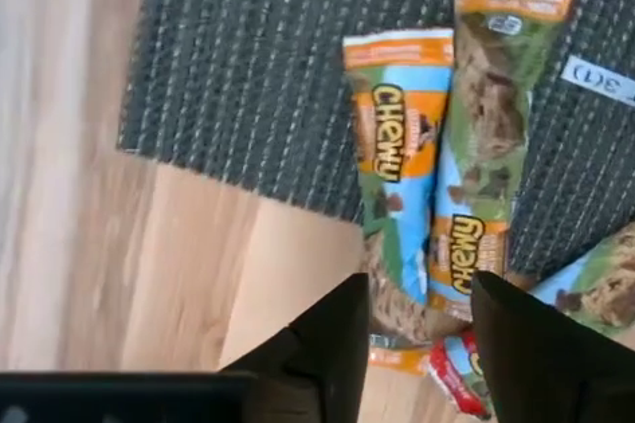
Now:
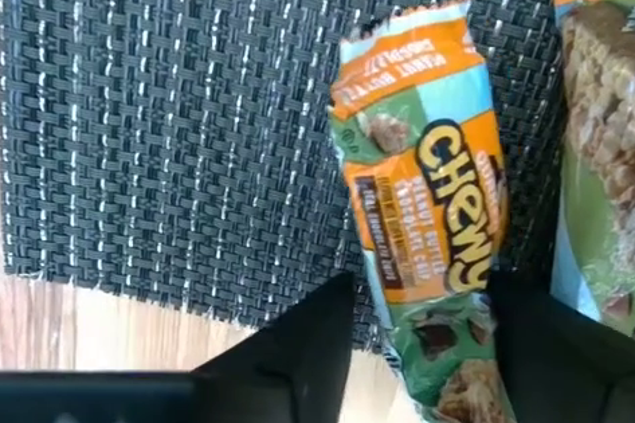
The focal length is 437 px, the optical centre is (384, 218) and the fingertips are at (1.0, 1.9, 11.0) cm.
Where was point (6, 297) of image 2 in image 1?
[111, 165]
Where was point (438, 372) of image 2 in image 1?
[375, 227]
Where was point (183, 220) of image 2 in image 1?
[231, 122]
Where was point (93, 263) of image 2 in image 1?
[171, 146]
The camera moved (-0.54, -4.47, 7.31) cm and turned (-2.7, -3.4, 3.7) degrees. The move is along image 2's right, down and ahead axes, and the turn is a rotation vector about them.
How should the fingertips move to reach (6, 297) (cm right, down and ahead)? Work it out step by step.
Match in image 1: (111, 165)
Lens distortion: small
Without the rotation = (111, 165) rotated by (2.7, 3.4, -3.7) degrees = (141, 163)
Shift in x = 141 - 6 = 135 px
Pixels from centre = 141 - 384 = -243 px
Depth = (focal length × move right - pixels from centre × move ahead) / shift = (437 × (-0.54) - (-243) × 7.31) / 135 = (-235.98 - (-1776.33)) / 135 = 1540.35 / 135 = 11.4 cm
Right of the camera = (x - centre x) × depth / focal length = (6 - 384) × 11.4 / 437 = -9.9 cm
Down from the camera = (y - centre y) × depth / focal length = (297 - 218) × 11.4 / 437 = 2.1 cm
Offset = (right, down, depth) - fingertips = (-9.9, 2.1, 11.4) - (1.0, 1.9, 11.0) = (-10.9, 0.2, 0.4) cm
Between the fingers? no
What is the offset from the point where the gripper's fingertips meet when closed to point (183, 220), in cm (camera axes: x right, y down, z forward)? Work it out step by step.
Match in image 1: (231, 122)
Lens distortion: small
Without the rotation = (231, 122) rotated by (2.7, 3.4, -3.7) degrees = (252, 111)
Shift in y = 111 - 220 = -109 px
Pixels from centre = 111 - 218 = -107 px
Depth = (focal length × move down - pixels from centre × move ahead) / shift = (437 × (-4.47) - (-107) × 7.31) / (-109) = (-1953.39 - (-782.17)) / (-109) = -1171.22 / (-109) = 10.7 cm
Right of the camera = (x - centre x) × depth / focal length = (183 - 384) × 10.7 / 437 = -4.9 cm
Down from the camera = (y - centre y) × depth / focal length = (220 - 218) × 10.7 / 437 = 0.0 cm
Offset = (right, down, depth) - fingertips = (-4.9, 0.0, 10.7) - (1.0, 1.9, 11.0) = (-5.9, -1.9, -0.3) cm
Between the fingers? no
